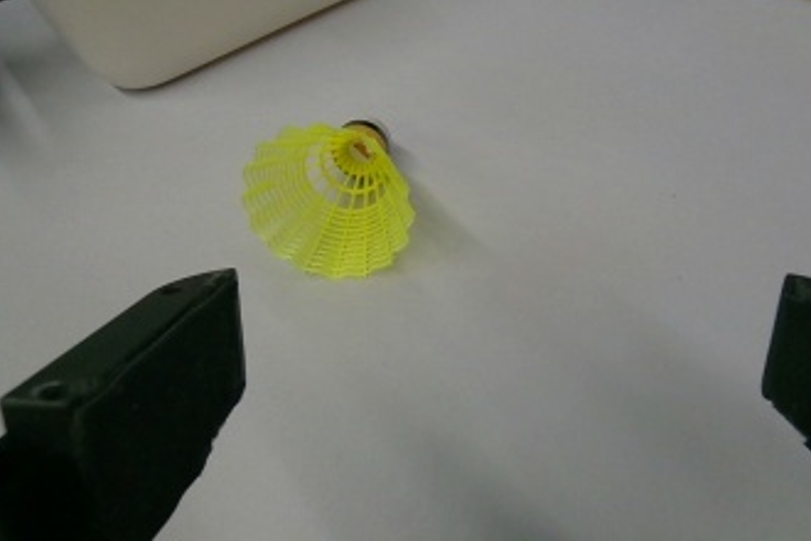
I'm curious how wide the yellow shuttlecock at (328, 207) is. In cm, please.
About 6.2 centimetres, judging by the image.
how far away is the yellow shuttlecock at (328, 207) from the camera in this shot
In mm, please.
It's roughly 232 millimetres from the lens.
